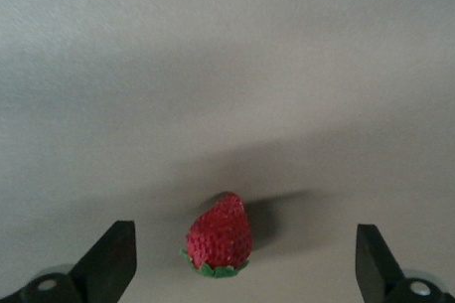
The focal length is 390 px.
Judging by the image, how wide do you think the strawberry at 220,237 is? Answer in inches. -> 1.3
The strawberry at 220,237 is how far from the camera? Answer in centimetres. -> 17.1
